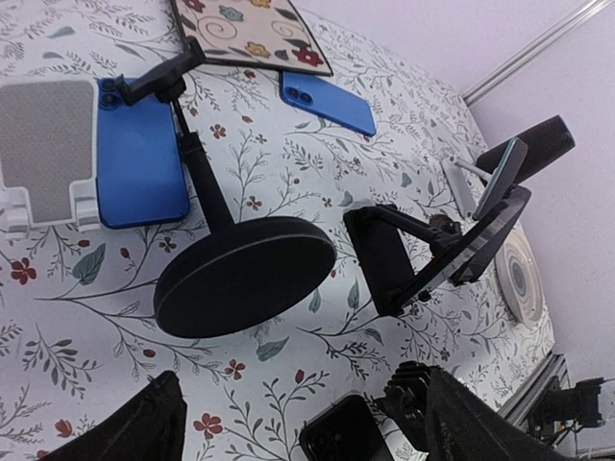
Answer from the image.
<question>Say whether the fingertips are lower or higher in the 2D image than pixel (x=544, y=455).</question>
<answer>In the 2D image, the fingertips appear higher than pixel (x=544, y=455).</answer>
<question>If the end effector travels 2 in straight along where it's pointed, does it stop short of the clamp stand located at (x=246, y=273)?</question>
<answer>Yes</answer>
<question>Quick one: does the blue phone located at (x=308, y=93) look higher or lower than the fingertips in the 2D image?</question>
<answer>The blue phone located at (x=308, y=93) is higher in the 2D image.</answer>
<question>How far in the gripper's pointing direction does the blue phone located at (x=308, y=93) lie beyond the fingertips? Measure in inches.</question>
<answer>Around 13.9 in forward.</answer>
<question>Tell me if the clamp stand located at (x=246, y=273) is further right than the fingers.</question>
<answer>No</answer>
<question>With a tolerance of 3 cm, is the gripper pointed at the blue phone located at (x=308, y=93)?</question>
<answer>No</answer>
